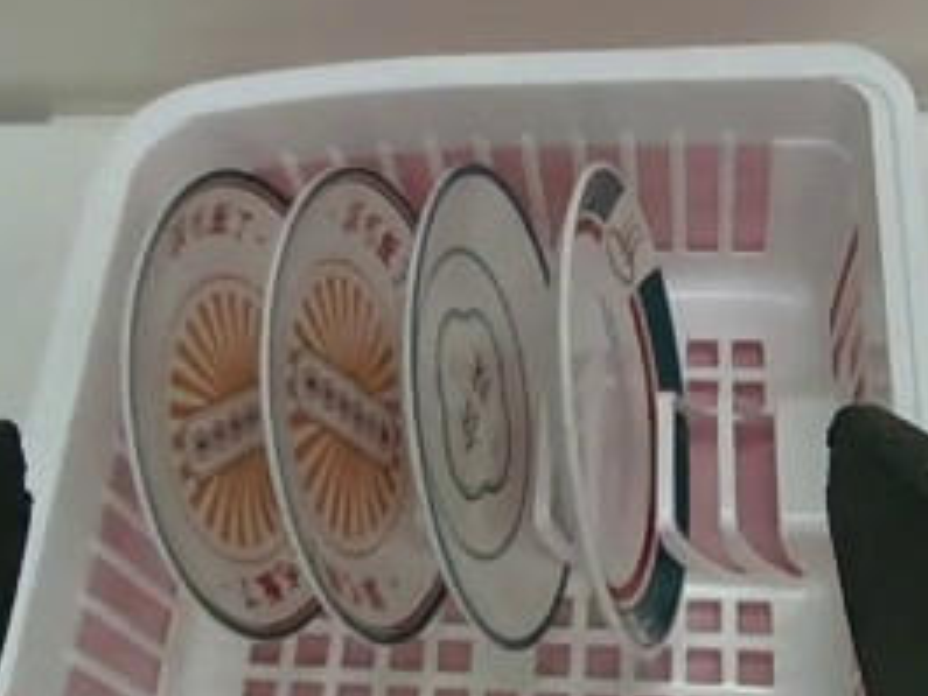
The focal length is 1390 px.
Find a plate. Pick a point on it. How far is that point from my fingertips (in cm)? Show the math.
Where the fingertips would meet: pixel (423, 440), depth ≈ 14.9 cm
Plate: pixel (204, 267), depth ≈ 52.4 cm
Ahead = object depth - fingertip depth = 52.4 - 14.9 = 37.5 cm
Right of the fingertips ≈ -9.6 cm
Down from the fingertips ≈ -1.7 cm
Straight-line distance = √(ahead² + right² + down²) = √(37.5² + (-9.6)² + (-1.7)²) = 38.7 cm
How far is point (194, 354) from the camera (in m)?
0.511
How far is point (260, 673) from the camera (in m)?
0.564
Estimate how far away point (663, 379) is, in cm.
56.4
